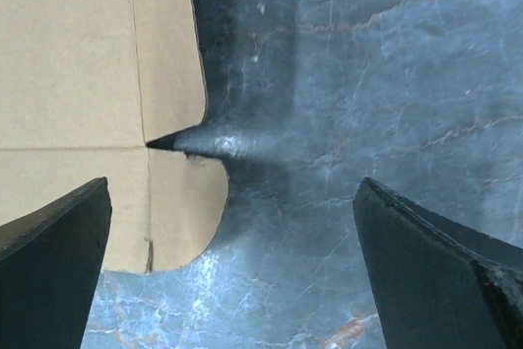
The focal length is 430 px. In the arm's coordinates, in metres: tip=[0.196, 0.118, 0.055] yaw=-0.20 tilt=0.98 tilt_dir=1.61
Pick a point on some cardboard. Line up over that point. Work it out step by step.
Cardboard: pixel (10, 63)
Going straight down, the gripper lands at: (270, 179)
Error right in the picture ~ -0.152 m
Error up in the picture ~ 0.065 m
Picture right, in the arm's axes = (cos(yaw), sin(yaw)) = (cos(-0.20), sin(-0.20)) = (0.980, -0.199)
Picture up, in the arm's axes = (-sin(yaw), cos(yaw)) = (0.199, 0.980)
Move = error right * picture right + error up * picture up = -0.152 * (0.980, -0.199) + 0.065 * (0.199, 0.980) = (-0.136, 0.094) m
New position = tip + move = (0.196, 0.118) + (-0.136, 0.094) = (0.060, 0.212) m
Distance to move = sqrt((-0.136)**2 + 0.094**2) = 0.165 m
Lined up before moving (within 0.02 m)? 0.165 >= 0.02, so no
